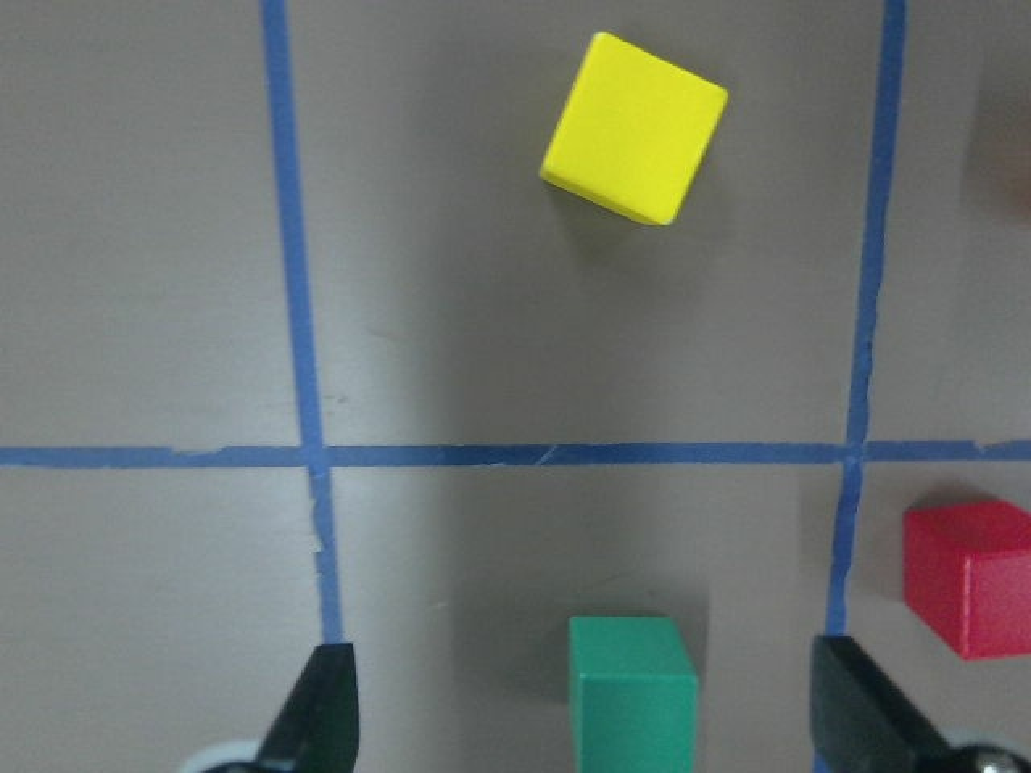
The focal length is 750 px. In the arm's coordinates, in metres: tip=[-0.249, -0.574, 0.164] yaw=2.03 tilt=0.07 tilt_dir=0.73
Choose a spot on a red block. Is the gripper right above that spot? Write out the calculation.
Red block: pixel (968, 551)
Where the gripper would land: (543, 448)
Gap right in the image ≈ 0.172 m
Gap up in the image ≈ -0.038 m
Image right, in the arm's axes = (cos(yaw), sin(yaw)) = (cos(2.03), sin(2.03)) = (-0.443, 0.896)
Image up, in the arm's axes = (-sin(yaw), cos(yaw)) = (-0.896, -0.443)
Move = gap right × image right + gap up × image up = 0.172 × (-0.443, 0.896) + (-0.038) × (-0.896, -0.443) = (-0.042, 0.171) m
Target = tip + move = (-0.249, -0.574) + (-0.042, 0.171) = (-0.291, -0.403) m
Distance to move = √((-0.042)² + 0.171²) = 0.176 m
Lined up (within 0.02 m)? 0.176 ≥ 0.02, so no
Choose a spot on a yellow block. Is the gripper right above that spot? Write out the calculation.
Yellow block: pixel (638, 119)
Where the gripper would land: (543, 448)
Gap right in the image ≈ 0.033 m
Gap up in the image ≈ 0.130 m
Image right, in the arm's axes = (cos(yaw), sin(yaw)) = (cos(2.03), sin(2.03)) = (-0.443, 0.896)
Image up, in the arm's axes = (-sin(yaw), cos(yaw)) = (-0.896, -0.443)
Move = gap right × image right + gap up × image up = 0.033 × (-0.443, 0.896) + 0.130 × (-0.896, -0.443) = (-0.131, -0.028) m
Target = tip + move = (-0.249, -0.574) + (-0.131, -0.028) = (-0.380, -0.602) m
Distance to move = √((-0.131)² + (-0.028)²) = 0.134 m
Lined up (within 0.02 m)? 0.134 ≥ 0.02, so no
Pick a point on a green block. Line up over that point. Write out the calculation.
Green block: pixel (632, 672)
Where the gripper would land: (543, 448)
Gap right in the image ≈ 0.033 m
Gap up in the image ≈ -0.086 m
Image right, in the arm's axes = (cos(yaw), sin(yaw)) = (cos(2.03), sin(2.03)) = (-0.443, 0.896)
Image up, in the arm's axes = (-sin(yaw), cos(yaw)) = (-0.896, -0.443)
Move = gap right × image right + gap up × image up = 0.033 × (-0.443, 0.896) + (-0.086) × (-0.896, -0.443) = (0.062, 0.068) m
Target = tip + move = (-0.249, -0.574) + (0.062, 0.068) = (-0.187, -0.506) m
Distance to move = √(0.062² + 0.068²) = 0.092 m
Lined up before moving (within 0.02 m)? 0.092 ≥ 0.02, so no
